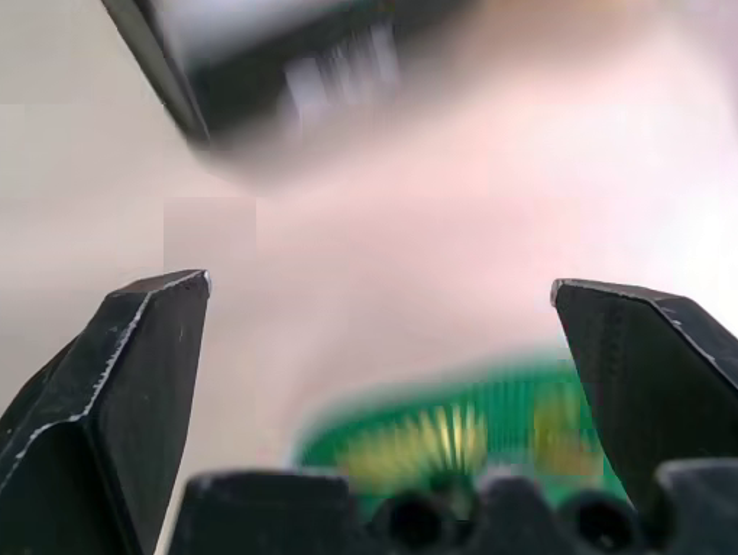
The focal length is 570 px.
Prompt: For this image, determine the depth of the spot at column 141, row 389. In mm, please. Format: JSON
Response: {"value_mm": 69}

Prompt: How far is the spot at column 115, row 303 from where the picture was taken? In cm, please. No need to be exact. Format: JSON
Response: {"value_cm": 7}

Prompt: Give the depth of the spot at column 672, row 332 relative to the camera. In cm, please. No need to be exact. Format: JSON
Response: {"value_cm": 7}

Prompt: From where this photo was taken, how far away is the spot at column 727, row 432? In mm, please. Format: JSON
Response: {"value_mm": 66}

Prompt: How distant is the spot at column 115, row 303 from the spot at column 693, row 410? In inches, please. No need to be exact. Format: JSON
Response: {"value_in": 3}

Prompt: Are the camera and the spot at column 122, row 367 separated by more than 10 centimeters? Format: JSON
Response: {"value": false}

